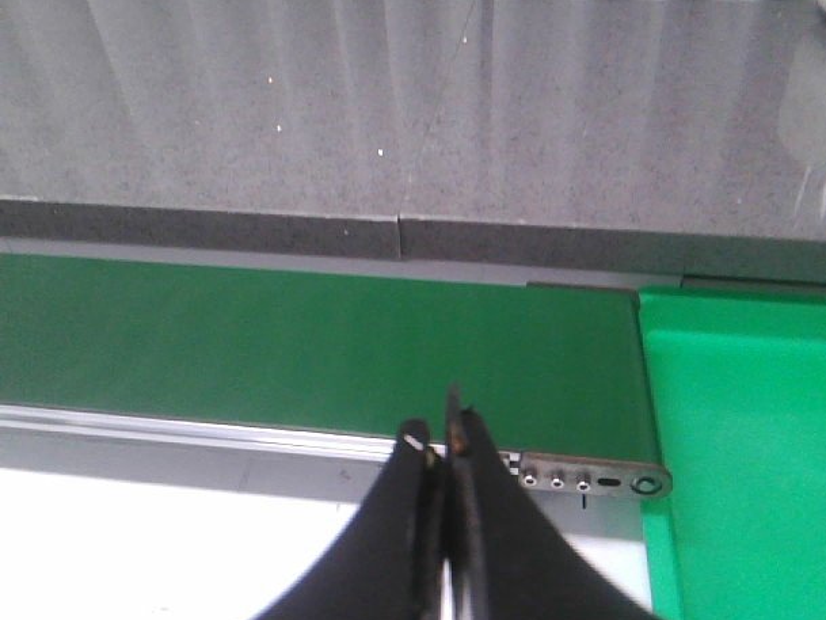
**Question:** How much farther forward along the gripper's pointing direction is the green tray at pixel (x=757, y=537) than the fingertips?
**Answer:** 9.0 inches.

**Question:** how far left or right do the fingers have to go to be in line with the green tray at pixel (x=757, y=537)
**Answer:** Right 7.5 inches.

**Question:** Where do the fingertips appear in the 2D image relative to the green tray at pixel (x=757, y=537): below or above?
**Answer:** Above.

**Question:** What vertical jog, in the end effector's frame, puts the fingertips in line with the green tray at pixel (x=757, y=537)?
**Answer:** Down 8.3 inches.

